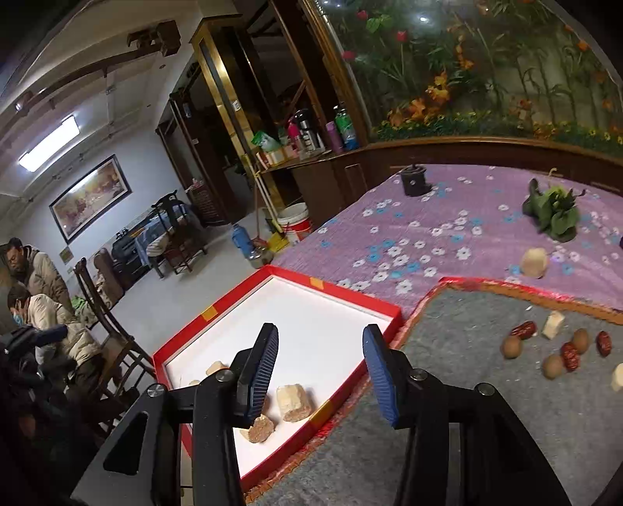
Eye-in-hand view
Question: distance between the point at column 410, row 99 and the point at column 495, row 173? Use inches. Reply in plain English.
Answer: Straight-line distance, the point at column 410, row 99 to the point at column 495, row 173: 36.4 inches.

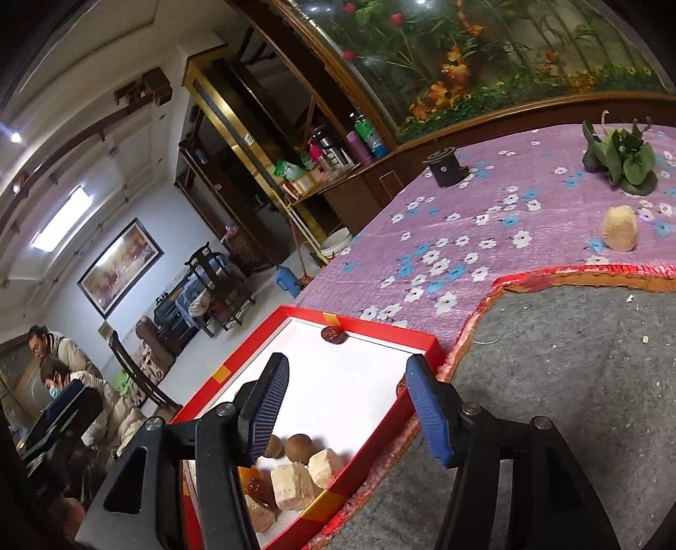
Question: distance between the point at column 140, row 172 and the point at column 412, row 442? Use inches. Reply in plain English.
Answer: Straight-line distance, the point at column 140, row 172 to the point at column 412, row 442: 204.8 inches.

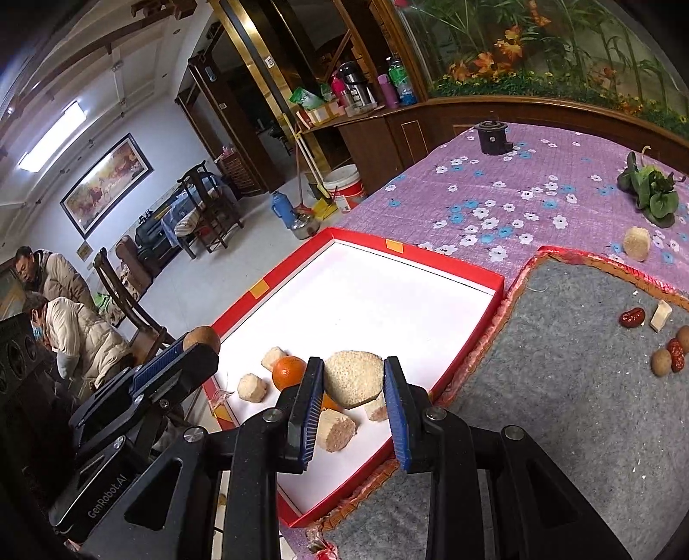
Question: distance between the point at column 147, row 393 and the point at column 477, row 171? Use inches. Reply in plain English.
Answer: Straight-line distance, the point at column 147, row 393 to the point at column 477, row 171: 20.7 inches.

